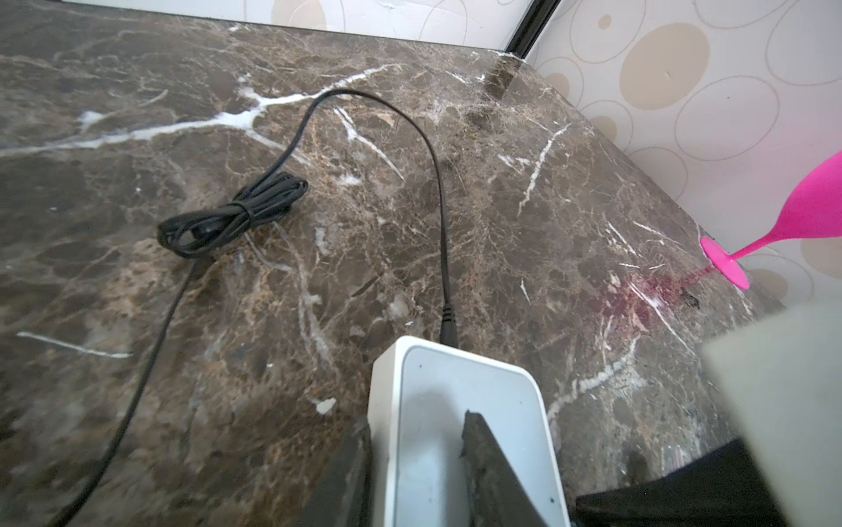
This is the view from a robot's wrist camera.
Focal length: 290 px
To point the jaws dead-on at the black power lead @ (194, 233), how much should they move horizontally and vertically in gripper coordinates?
8.3 cm left / 4.7 cm up
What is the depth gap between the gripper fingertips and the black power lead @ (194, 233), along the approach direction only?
4.4 cm
